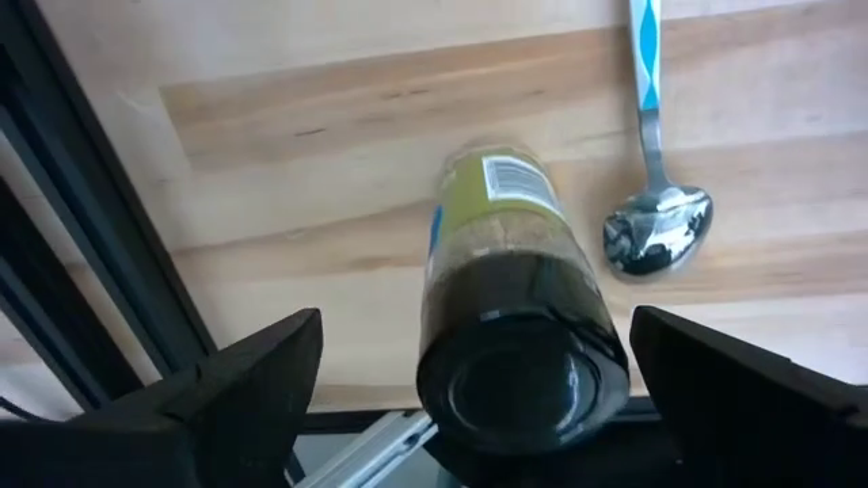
1. If you covered the right half of this photo with your hand, would most of the blue-and-white handle still be visible?
A: no
B: yes
A
2. If you swept your gaze across the photo from one side edge to the other, which edge, left or right, should you start from to reach the blue-and-white handle as early as possible?
A: left
B: right
B
